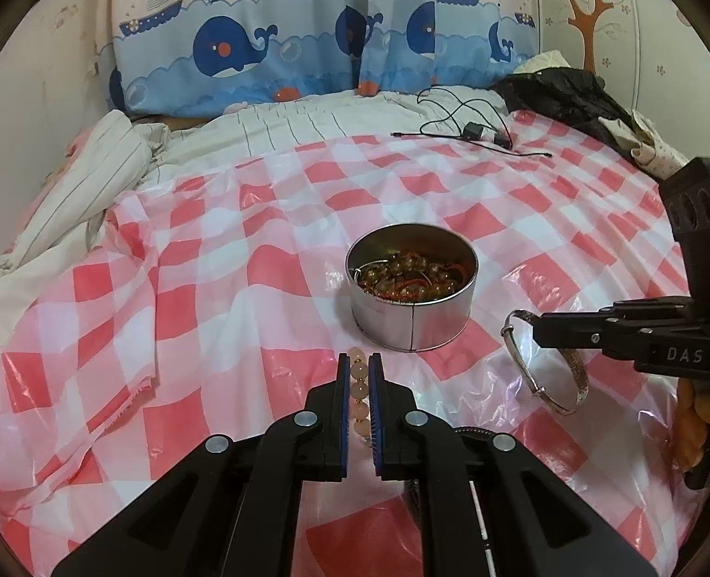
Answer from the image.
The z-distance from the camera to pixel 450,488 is 0.050 m.
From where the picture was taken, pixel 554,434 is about 0.134 m away.
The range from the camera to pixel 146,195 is 0.360 m.
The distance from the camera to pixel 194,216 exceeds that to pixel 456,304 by 0.163 m.
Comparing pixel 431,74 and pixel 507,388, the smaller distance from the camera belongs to pixel 507,388.
